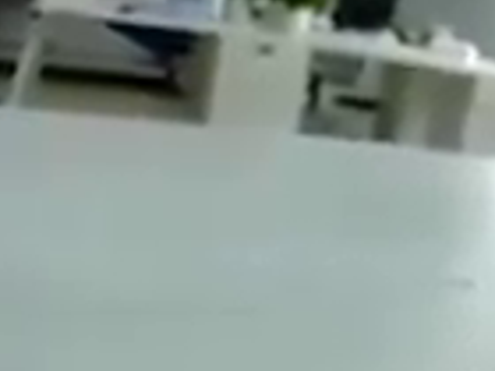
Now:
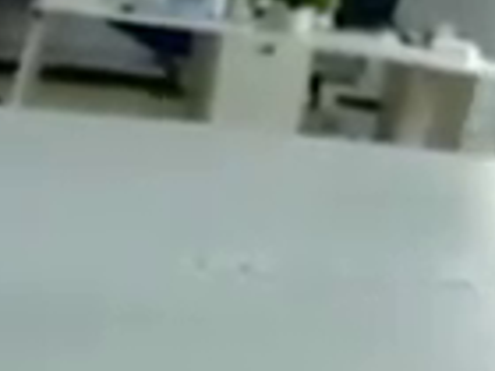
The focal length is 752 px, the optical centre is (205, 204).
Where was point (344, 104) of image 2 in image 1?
[342, 104]
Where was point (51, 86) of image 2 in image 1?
[50, 87]
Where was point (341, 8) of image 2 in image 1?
[339, 8]
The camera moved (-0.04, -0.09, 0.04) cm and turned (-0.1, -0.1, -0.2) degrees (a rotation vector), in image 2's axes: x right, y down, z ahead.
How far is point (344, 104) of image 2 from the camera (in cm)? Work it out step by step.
Match in image 1: (342, 104)
Lens distortion: small
Corrected for the turn = (342, 104) rotated by (0.1, 0.1, 0.2) degrees = (344, 103)
Disparity in y = 103 - 104 = -1 px, too small to triangulate
Depth ≈ 443.9 cm
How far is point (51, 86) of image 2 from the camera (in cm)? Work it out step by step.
Match in image 1: (50, 87)
Lens distortion: small
Corrected for the turn = (50, 87) rotated by (0.1, 0.1, 0.2) degrees = (52, 85)
Disparity in x = 52 - 51 = 1 px, too small to triangulate
Depth ≈ 452.0 cm
